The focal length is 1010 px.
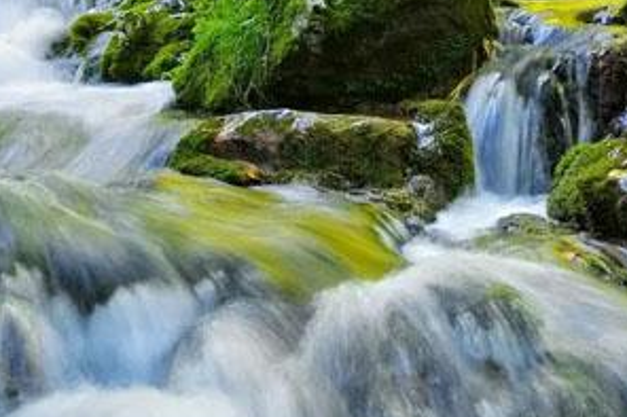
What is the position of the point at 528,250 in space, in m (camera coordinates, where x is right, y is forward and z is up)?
(1.01, 4.77, -0.20)

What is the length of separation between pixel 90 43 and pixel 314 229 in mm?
5398

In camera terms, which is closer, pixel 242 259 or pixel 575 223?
pixel 242 259

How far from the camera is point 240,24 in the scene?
692cm

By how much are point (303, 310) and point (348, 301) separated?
0.18 metres

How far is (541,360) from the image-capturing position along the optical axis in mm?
3432

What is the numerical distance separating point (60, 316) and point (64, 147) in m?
3.07

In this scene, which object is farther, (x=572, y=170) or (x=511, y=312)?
(x=572, y=170)

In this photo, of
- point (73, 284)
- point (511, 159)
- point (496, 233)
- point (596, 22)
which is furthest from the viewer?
point (596, 22)

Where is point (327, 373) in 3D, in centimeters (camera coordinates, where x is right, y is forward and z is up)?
(5, 342, -55)

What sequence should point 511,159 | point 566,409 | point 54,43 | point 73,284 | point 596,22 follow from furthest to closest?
1. point 54,43
2. point 596,22
3. point 511,159
4. point 73,284
5. point 566,409

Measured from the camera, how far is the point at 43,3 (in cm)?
1077

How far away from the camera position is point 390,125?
5.93 m

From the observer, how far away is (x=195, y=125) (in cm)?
643

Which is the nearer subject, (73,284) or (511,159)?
(73,284)

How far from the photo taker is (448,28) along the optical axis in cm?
675

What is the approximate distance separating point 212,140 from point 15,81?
3.46 m

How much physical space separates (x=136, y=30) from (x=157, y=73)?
0.69 meters

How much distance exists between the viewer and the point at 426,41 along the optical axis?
673 centimetres

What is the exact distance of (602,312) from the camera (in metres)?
3.96

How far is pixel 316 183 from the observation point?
18.6ft

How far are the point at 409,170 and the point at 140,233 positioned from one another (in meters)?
1.99

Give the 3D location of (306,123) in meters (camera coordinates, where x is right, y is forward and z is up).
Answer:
(-0.04, 5.96, 0.50)
